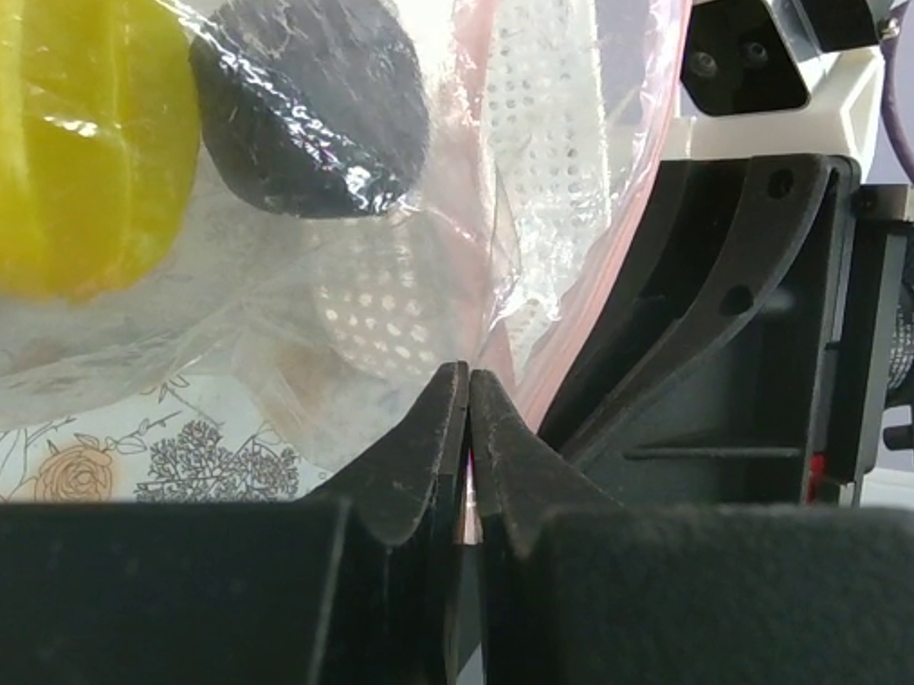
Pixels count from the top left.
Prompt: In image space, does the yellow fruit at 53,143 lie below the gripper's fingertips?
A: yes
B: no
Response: B

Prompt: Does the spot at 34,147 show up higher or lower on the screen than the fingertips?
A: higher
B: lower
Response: A

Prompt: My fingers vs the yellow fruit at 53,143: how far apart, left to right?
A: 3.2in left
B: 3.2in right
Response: A

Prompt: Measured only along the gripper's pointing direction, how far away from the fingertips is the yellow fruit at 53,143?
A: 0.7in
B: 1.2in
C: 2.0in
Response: B

